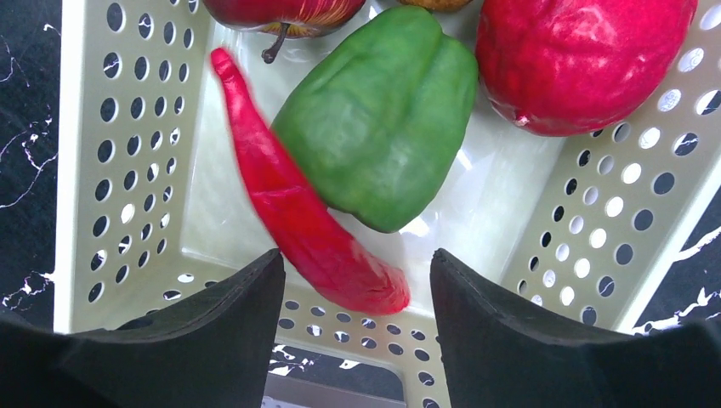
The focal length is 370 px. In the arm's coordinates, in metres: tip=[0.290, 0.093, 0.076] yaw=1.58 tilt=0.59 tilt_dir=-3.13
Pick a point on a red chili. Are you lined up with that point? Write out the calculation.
Red chili: pixel (298, 212)
Spot straight below the gripper: (341, 251)
Error right in the picture ~ -0.015 m
Error up in the picture ~ 0.021 m
Picture right, in the arm's axes = (cos(yaw), sin(yaw)) = (cos(1.58), sin(1.58)) = (-0.009, 1.000)
Picture up, in the arm's axes = (-sin(yaw), cos(yaw)) = (-1.000, -0.009)
Move = error right * picture right + error up * picture up = -0.015 * (-0.009, 1.000) + 0.021 * (-1.000, -0.009) = (-0.021, -0.015) m
New position = tip + move = (0.290, 0.093) + (-0.021, -0.015) = (0.269, 0.078) m
Length of the move = sqrt((-0.021)**2 + (-0.015)**2) = 0.026 m
Lined up (within 0.02 m)? 0.026 >= 0.02, so no
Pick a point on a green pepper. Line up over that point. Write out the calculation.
Green pepper: pixel (383, 119)
Spot straight below the gripper: (341, 251)
Error right in the picture ~ 0.015 m
Error up in the picture ~ 0.053 m
Picture right, in the arm's axes = (cos(yaw), sin(yaw)) = (cos(1.58), sin(1.58)) = (-0.009, 1.000)
Picture up, in the arm's axes = (-sin(yaw), cos(yaw)) = (-1.000, -0.009)
Move = error right * picture right + error up * picture up = 0.015 * (-0.009, 1.000) + 0.053 * (-1.000, -0.009) = (-0.053, 0.015) m
New position = tip + move = (0.290, 0.093) + (-0.053, 0.015) = (0.237, 0.108) m
Length of the move = sqrt((-0.053)**2 + 0.015**2) = 0.055 m
Already lined up (within 0.02 m)? 0.055 >= 0.02, so no
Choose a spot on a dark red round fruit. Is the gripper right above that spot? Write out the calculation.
Dark red round fruit: pixel (587, 59)
Spot straight below the gripper: (341, 251)
Error right in the picture ~ 0.084 m
Error up in the picture ~ 0.072 m
Picture right, in the arm's axes = (cos(yaw), sin(yaw)) = (cos(1.58), sin(1.58)) = (-0.009, 1.000)
Picture up, in the arm's axes = (-sin(yaw), cos(yaw)) = (-1.000, -0.009)
Move = error right * picture right + error up * picture up = 0.084 * (-0.009, 1.000) + 0.072 * (-1.000, -0.009) = (-0.073, 0.083) m
New position = tip + move = (0.290, 0.093) + (-0.073, 0.083) = (0.217, 0.176) m
Length of the move = sqrt((-0.073)**2 + 0.083**2) = 0.111 m
Lined up (within 0.02 m)? 0.111 >= 0.02, so no
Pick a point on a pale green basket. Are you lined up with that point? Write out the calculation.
Pale green basket: pixel (128, 170)
Spot straight below the gripper: (341, 251)
Error right in the picture ~ -0.085 m
Error up in the picture ~ 0.033 m
Picture right, in the arm's axes = (cos(yaw), sin(yaw)) = (cos(1.58), sin(1.58)) = (-0.009, 1.000)
Picture up, in the arm's axes = (-sin(yaw), cos(yaw)) = (-1.000, -0.009)
Move = error right * picture right + error up * picture up = -0.085 * (-0.009, 1.000) + 0.033 * (-1.000, -0.009) = (-0.032, -0.085) m
New position = tip + move = (0.290, 0.093) + (-0.032, -0.085) = (0.258, 0.008) m
Length of the move = sqrt((-0.032)**2 + (-0.085)**2) = 0.091 m
Lined up (within 0.02 m)? 0.091 >= 0.02, so no
